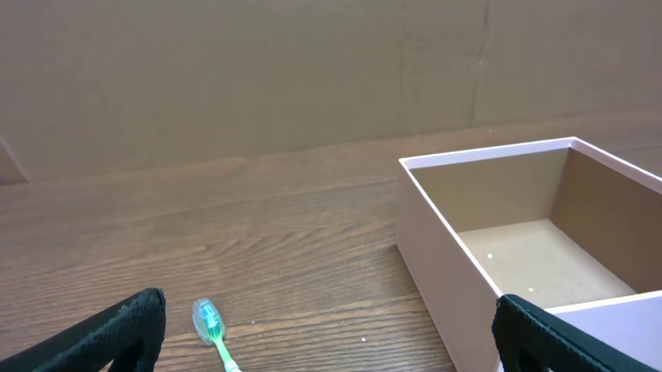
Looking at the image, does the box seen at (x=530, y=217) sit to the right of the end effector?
yep
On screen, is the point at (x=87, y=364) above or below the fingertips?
In the image, the point at (x=87, y=364) is below the fingertips.
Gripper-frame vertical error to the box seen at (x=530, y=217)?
Shift 127 millimetres down.
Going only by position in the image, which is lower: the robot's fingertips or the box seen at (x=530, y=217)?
The robot's fingertips are lower in the image.
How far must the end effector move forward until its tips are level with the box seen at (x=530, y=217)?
258 millimetres in the pointing direction.
